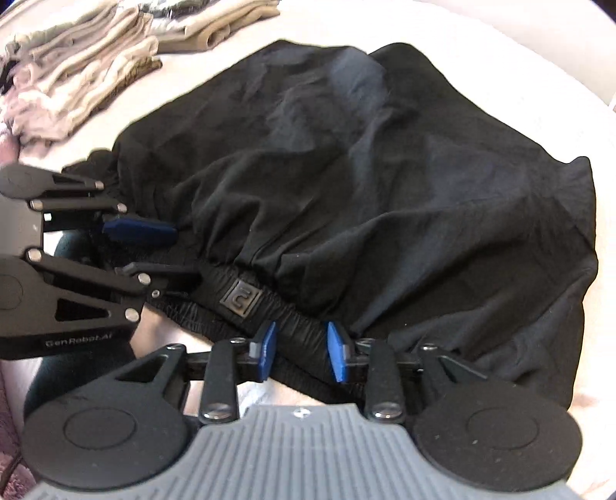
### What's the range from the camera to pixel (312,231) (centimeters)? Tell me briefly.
20.0 centimetres or so.

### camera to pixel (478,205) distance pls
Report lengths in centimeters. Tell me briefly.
Somewhere near 18.1 centimetres.

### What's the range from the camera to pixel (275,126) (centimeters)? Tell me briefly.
I'd say 24.8 centimetres.

